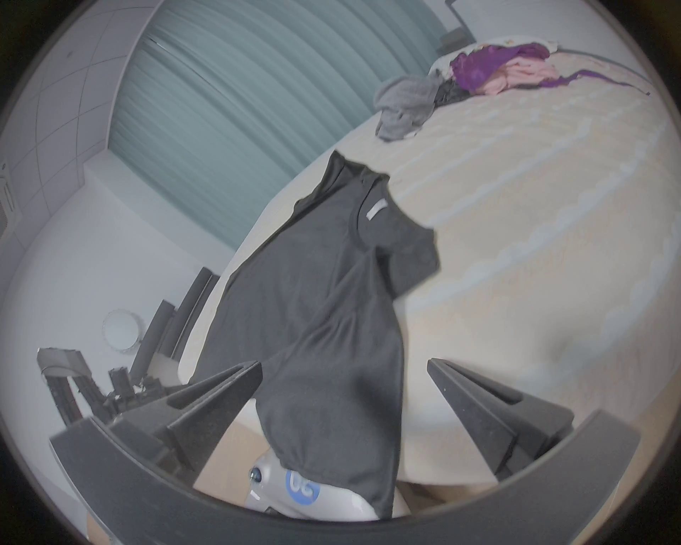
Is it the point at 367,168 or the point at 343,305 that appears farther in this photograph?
the point at 367,168

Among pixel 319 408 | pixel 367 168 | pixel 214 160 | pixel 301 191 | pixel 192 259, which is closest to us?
pixel 319 408

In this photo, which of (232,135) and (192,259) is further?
(192,259)

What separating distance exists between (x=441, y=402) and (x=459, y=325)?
48 mm

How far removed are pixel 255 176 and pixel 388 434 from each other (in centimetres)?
205.7

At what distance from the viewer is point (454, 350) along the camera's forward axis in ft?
0.31

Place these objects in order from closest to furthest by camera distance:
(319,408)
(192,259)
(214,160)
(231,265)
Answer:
(319,408) < (231,265) < (214,160) < (192,259)

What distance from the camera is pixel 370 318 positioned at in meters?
0.14

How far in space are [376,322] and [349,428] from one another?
0.08 metres

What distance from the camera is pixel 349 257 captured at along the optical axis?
0.21m

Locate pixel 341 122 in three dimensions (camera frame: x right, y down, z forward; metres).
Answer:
(0.009, -1.200, 1.217)

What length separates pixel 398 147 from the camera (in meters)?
0.32

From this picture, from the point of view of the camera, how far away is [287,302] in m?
0.25

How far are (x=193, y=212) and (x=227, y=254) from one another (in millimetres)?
754

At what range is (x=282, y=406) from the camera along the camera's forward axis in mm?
143

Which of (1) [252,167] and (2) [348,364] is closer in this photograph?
(2) [348,364]

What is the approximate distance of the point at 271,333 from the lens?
0.769ft

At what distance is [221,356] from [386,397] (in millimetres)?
362

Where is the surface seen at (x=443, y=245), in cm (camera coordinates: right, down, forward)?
(8.8, -2.3, 14.2)

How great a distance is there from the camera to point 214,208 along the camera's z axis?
1919mm

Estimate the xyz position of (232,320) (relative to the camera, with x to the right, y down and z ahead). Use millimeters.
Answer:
(-239, 107, 367)

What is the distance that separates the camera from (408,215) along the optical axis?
7.56 inches

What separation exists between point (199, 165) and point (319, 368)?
2.34m
